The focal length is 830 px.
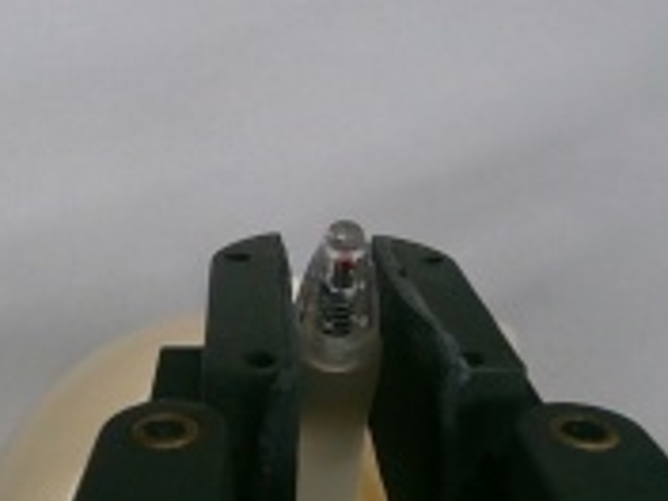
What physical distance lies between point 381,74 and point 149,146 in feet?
0.345

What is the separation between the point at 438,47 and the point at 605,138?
0.297ft

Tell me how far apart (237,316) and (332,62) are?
241 mm

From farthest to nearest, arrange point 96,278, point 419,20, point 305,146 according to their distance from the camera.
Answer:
1. point 419,20
2. point 305,146
3. point 96,278

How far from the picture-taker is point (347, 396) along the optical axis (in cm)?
9.7

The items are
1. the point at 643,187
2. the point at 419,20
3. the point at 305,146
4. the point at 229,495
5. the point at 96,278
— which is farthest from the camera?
the point at 643,187

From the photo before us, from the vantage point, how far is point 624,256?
35.9 centimetres

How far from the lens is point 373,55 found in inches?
13.02

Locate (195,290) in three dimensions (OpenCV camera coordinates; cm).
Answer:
(-4.4, 1.3, 25.6)

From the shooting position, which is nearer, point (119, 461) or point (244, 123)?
point (119, 461)

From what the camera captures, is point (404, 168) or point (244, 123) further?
point (404, 168)

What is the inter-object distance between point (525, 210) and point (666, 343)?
0.083 m

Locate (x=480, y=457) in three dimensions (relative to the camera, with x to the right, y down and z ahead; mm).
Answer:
(14, 20, 82)

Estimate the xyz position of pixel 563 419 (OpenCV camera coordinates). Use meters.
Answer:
(0.021, 0.016, 0.078)

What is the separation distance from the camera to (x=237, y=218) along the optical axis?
273 mm

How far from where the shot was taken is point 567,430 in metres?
0.077

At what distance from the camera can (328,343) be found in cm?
9.5

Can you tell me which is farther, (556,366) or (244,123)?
(556,366)

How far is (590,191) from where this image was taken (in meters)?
0.363

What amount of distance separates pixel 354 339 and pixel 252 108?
0.685 ft

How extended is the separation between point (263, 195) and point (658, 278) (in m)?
0.185

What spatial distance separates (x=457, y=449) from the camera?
0.268 ft

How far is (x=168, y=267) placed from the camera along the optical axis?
0.837ft
